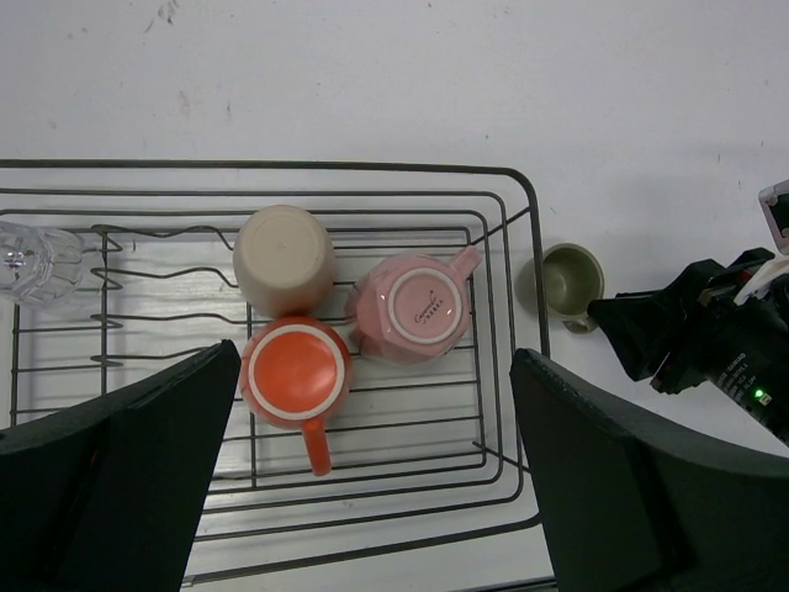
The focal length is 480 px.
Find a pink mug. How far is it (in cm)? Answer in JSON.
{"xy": [409, 313], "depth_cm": 30.0}
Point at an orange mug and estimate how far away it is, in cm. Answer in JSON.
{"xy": [294, 381], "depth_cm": 29.1}
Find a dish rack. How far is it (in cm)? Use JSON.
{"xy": [425, 447], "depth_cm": 42.7}
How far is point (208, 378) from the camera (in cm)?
12.7
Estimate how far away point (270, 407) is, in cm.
28.6
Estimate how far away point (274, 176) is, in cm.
43.0
